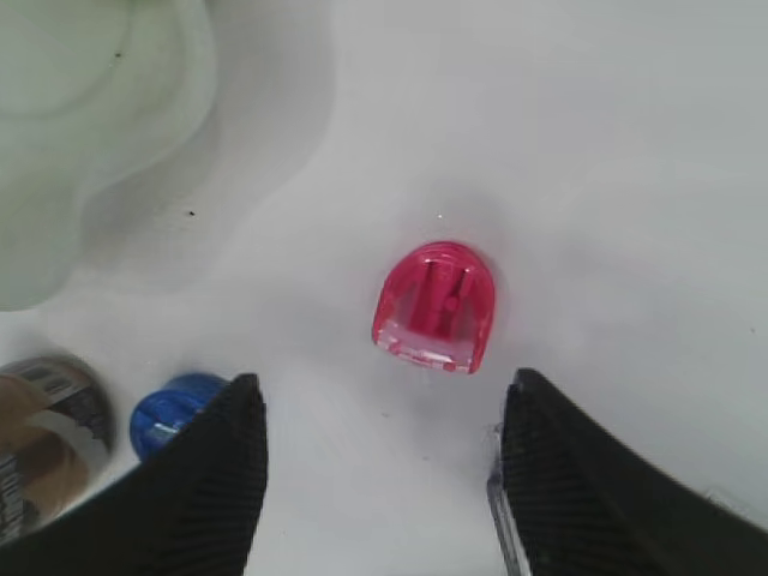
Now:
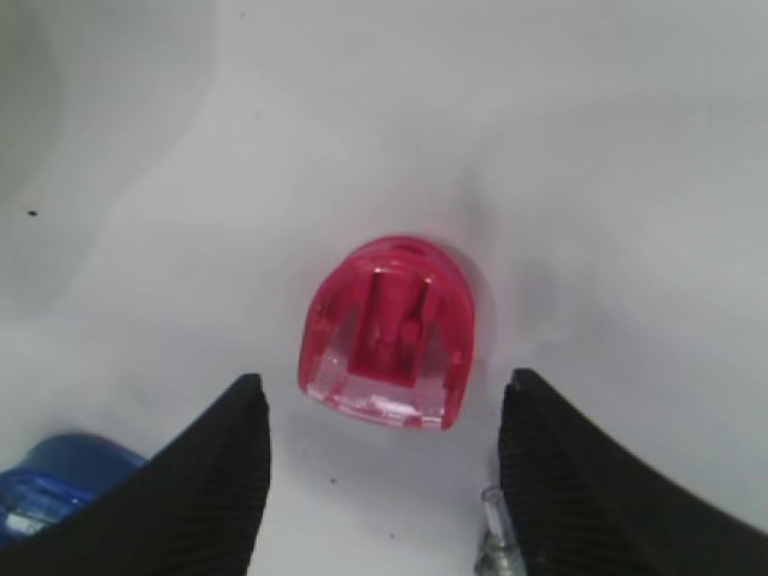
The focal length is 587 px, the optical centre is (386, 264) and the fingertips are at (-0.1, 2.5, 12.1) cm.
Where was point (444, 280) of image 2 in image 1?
[477, 270]
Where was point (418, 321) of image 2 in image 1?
[457, 296]
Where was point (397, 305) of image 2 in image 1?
[444, 285]
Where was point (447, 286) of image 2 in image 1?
[478, 273]
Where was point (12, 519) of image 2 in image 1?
[156, 426]
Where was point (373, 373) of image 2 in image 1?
[423, 331]
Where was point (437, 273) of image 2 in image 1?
[473, 264]
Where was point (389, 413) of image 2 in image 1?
[433, 360]
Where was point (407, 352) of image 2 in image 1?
[448, 317]
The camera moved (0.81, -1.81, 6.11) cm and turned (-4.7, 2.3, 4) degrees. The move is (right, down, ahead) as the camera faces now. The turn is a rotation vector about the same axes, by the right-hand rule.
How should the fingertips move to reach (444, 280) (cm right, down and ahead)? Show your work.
In image 1: (477, 270)
Lens distortion: small
With the camera's turn undone = (477, 270) rotated by (4.7, -2.3, -4) degrees = (452, 216)
Shift in y = 216 − 280 = -64 px
Pixels from centre = 216 − 264 = -48 px
Depth = (focal length × move down − pixels from centre × move ahead) ÷ shift = (587 × (-1.81) − (-48) × 6.11) ÷ (-64) = (-1062.47 − (-293.28)) ÷ (-64) = -769.19 ÷ (-64) = 12.0 cm
Right of the camera = (x − centre x) × depth ÷ focal length = (444 − 386) × 12.0 ÷ 587 = 1.2 cm
Down from the camera = (y − centre y) × depth ÷ focal length = (280 − 264) × 12.0 ÷ 587 = 0.3 cm
From the fingertips = (right, down, depth) − fingertips = (1.2, 0.3, 12.0) − (-0.1, 2.5, 12.1) = (1.3, -2.2, -0.1) cm
Is that point where the fingertips would close? no
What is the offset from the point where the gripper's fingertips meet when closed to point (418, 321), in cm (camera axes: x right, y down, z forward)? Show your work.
In image 1: (457, 296)
Lens distortion: small
With the camera's turn undone = (457, 296) rotated by (4.7, -2.3, -4) degrees = (434, 244)
Shift in y = 244 − 321 = -77 px
Pixels from centre = 244 − 264 = -20 px
Depth = (focal length × move down − pixels from centre × move ahead) ÷ shift = (587 × (-1.81) − (-20) × 6.11) ÷ (-77) = (-1062.47 − (-122.2)) ÷ (-77) = -940.27 ÷ (-77) = 12.2 cm
Right of the camera = (x − centre x) × depth ÷ focal length = (418 − 386) × 12.2 ÷ 587 = 0.7 cm
Down from the camera = (y − centre y) × depth ÷ focal length = (321 − 264) × 12.2 ÷ 587 = 1.2 cm
From the fingertips = (right, down, depth) − fingertips = (0.7, 1.2, 12.2) − (-0.1, 2.5, 12.1) = (0.8, -1.3, 0.1) cm
Is that point where the fingertips would close? maybe
